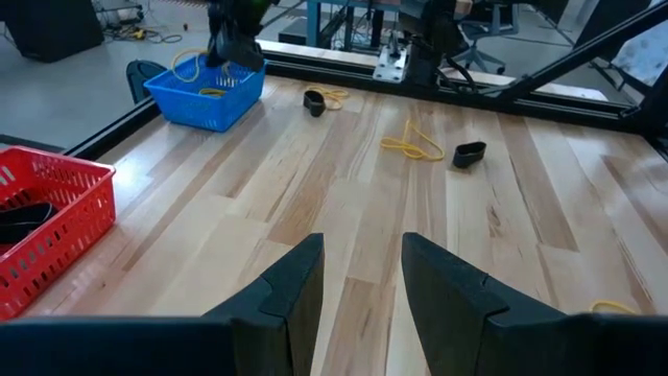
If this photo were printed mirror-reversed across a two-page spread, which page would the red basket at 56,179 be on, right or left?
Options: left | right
right
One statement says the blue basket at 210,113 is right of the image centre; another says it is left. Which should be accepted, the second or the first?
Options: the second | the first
the second
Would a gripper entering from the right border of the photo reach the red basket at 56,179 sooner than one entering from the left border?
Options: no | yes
no
